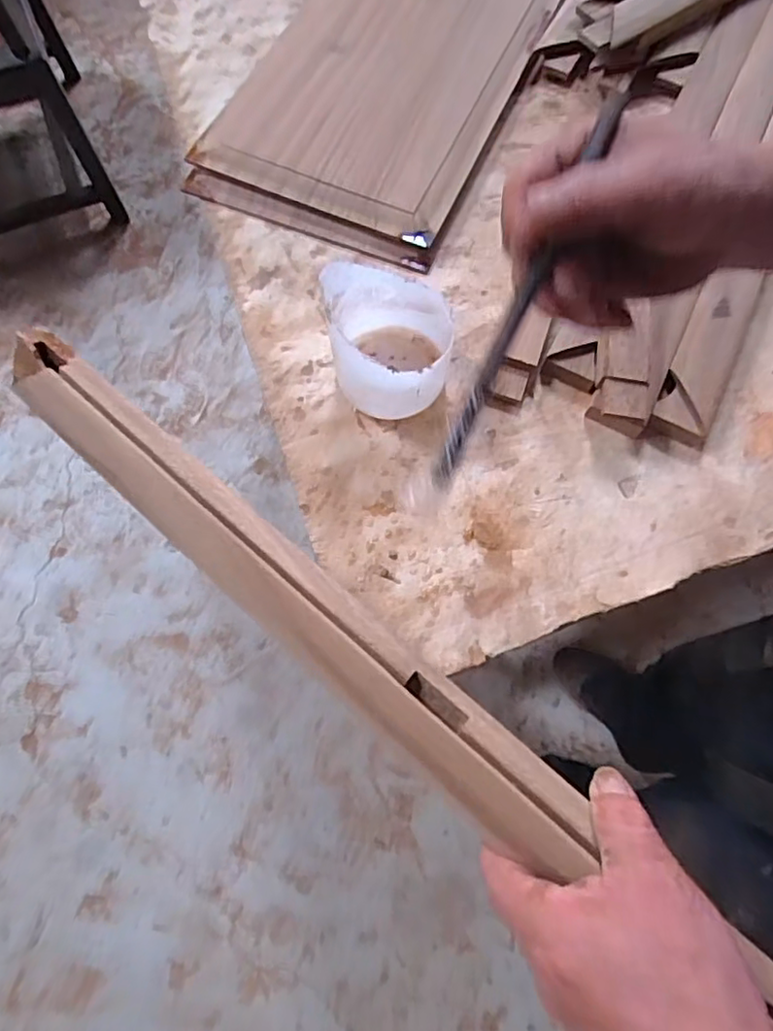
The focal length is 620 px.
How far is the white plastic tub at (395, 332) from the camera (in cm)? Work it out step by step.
Edge pixels: (386, 270), (386, 422)
Physical size across the line of sight ≈ 12.1 cm
Size in the image = 422 - 270 = 152 px
Depth = focal length · physical size / size in the image = 620 · 12.1 / 152 = 49.4 cm
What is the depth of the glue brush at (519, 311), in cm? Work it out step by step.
Edge pixels: (626, 89), (434, 494)
Physical size across the line of sight ≈ 19.5 cm
Size in the image = √((626 - 434)² + (494 - 89)²) = 448 px
Depth = focal length · physical size / size in the image = 620 · 19.5 / 448 = 27.0 cm
